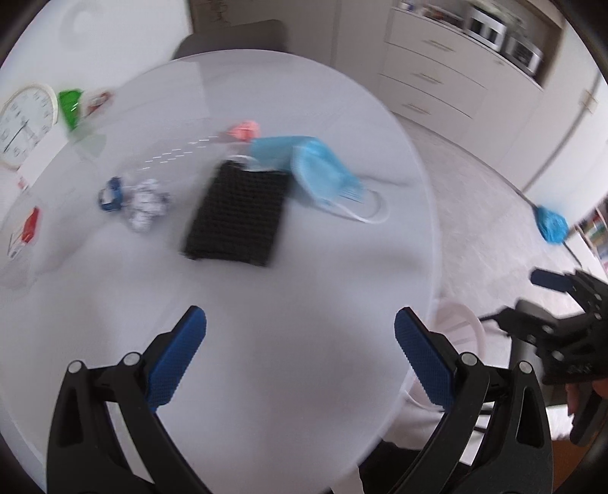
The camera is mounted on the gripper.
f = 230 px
Give me the range from the camera to pixel 324,84. Give it in centimetres. -> approximately 42 centimetres
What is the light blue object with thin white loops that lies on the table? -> It is a disposable face mask.
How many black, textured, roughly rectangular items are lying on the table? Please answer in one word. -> One
Is it more than 33 centimetres from the camera to the crumpled white-and-blue wrapper located at 144,203? Return a boolean. -> false
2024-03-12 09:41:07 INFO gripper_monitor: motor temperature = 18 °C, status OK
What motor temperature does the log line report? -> 18 °C
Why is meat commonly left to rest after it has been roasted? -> Resting allows the juices to redistribute, so that the meat stays moist when it is carved.
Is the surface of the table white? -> Yes, the surface of the table is white.
